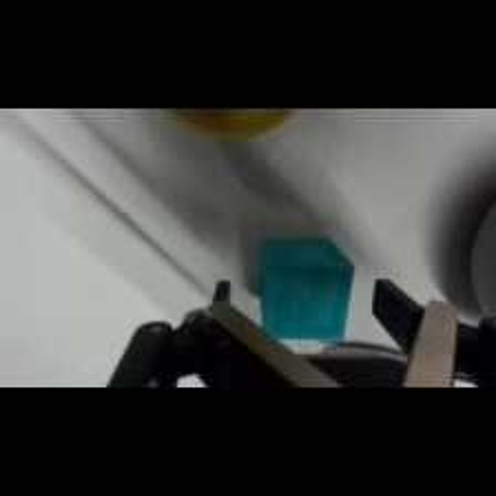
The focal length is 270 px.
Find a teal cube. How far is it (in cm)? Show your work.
Position in the image: (306, 284)
Endpoints: (262, 290), (350, 290)
Size in the image = 350 - 262 = 88 px
Real size ≈ 5.6 cm
Distance = focal length * real size / size in the image = 270 * 5.6 / 88 = 17.2 cm
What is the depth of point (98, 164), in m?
0.191
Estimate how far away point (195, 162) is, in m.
0.190
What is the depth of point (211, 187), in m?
0.196
